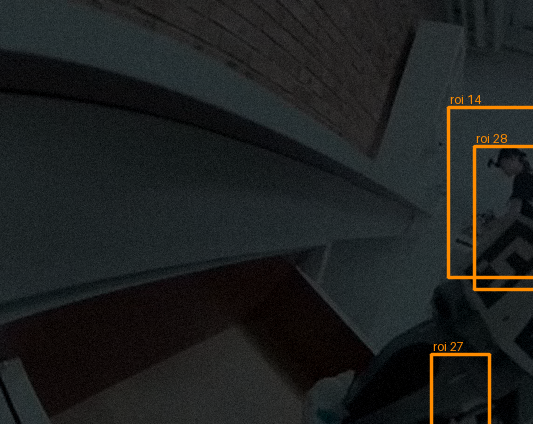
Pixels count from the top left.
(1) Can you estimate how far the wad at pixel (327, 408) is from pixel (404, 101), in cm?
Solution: Approximately 177.5 centimeters
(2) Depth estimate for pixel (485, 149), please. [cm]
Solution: Approximately 222.6 centimeters
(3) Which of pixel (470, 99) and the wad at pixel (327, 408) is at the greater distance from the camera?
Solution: Pixel (470, 99)
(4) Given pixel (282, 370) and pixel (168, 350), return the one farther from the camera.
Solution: Pixel (282, 370)
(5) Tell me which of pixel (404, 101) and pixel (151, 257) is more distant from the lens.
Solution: Pixel (404, 101)
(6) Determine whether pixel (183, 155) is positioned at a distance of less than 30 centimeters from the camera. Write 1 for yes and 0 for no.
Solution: 1
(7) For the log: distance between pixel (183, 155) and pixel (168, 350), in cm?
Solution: Approximately 18.2 centimeters
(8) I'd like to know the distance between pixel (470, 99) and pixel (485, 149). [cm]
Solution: Approximately 51.0 centimeters
